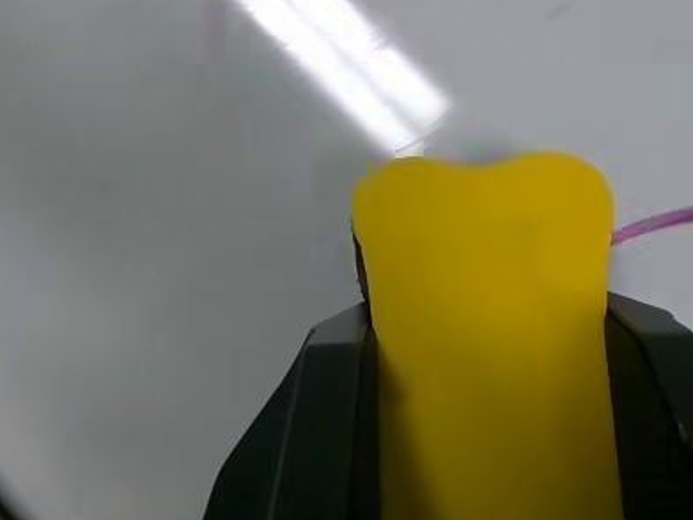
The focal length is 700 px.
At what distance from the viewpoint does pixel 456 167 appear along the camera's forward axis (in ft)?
0.298

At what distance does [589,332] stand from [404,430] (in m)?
0.026

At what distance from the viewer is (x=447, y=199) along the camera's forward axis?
9.0 centimetres

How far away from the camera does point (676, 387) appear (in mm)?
69

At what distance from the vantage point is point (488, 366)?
83 mm

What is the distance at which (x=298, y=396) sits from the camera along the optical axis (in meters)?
0.075

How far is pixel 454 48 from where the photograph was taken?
0.384ft

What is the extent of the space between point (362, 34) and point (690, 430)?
8.4cm

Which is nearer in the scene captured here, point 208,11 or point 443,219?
point 443,219

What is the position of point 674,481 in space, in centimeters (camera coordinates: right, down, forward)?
(3.2, 2.2, 6.5)

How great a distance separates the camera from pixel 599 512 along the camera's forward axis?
7.7cm

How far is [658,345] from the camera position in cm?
7.6

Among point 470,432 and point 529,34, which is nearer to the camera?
point 470,432

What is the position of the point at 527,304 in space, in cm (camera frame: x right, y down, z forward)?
(2.2, 0.6, 8.5)

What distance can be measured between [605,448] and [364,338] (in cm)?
3.2

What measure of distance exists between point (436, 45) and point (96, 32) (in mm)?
59

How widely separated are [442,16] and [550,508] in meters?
0.081

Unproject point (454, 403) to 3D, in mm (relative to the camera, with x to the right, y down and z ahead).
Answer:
(13, 17, 83)

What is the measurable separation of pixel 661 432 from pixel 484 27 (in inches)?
2.96

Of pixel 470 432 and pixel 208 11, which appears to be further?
pixel 208 11

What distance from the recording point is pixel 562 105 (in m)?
0.113
